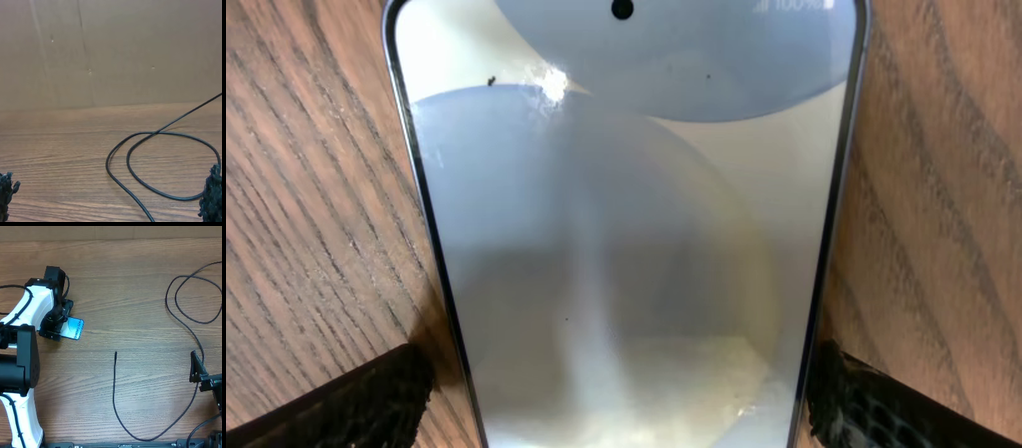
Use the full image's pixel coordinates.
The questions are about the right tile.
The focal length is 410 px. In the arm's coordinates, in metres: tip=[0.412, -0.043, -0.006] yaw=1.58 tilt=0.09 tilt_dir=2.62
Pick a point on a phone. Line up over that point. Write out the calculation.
Phone: at (624, 224)
Spot straight below the gripper: (621, 368)
Error right in the image ≈ 0.000 m
Error up in the image ≈ 0.037 m
Image right, in the arm's axes = (cos(yaw), sin(yaw)) = (cos(1.58), sin(1.58)) = (-0.009, 1.000)
Image up, in the arm's axes = (-sin(yaw), cos(yaw)) = (-1.000, -0.009)
Move = error right * image right + error up * image up = 0.000 * (-0.009, 1.000) + 0.037 * (-1.000, -0.009) = (-0.037, 0.000) m
Goal = tip + move = (0.412, -0.043) + (-0.037, 0.000) = (0.375, -0.043) m
Distance to move = sqrt((-0.037)^2 + 0.000^2) = 0.037 m
Lined up already (within 0.02 m)? 0.037 >= 0.02, so no
